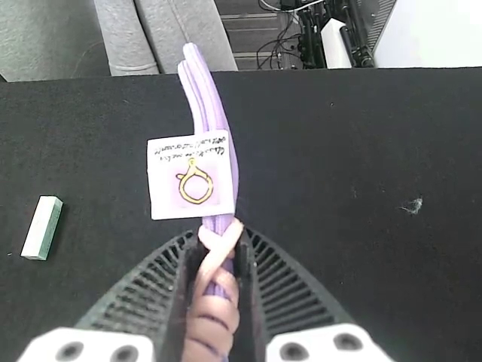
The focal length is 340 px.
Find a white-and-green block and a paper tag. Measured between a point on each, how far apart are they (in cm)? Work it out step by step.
White-and-green block: at (41, 226), depth ≈ 33.3 cm
Paper tag: at (190, 173), depth ≈ 13.1 cm
Offset in the image plane ≈ 17.9 cm
Depth offset = 33.3 − 13.1 = 20.2 cm
Total distance = √(offset in the image plane² + depth offset²) = √(17.9² + 20.2²) = 27.0 cm
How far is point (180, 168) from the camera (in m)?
0.132
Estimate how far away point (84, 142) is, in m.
0.384
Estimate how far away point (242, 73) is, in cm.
40.9
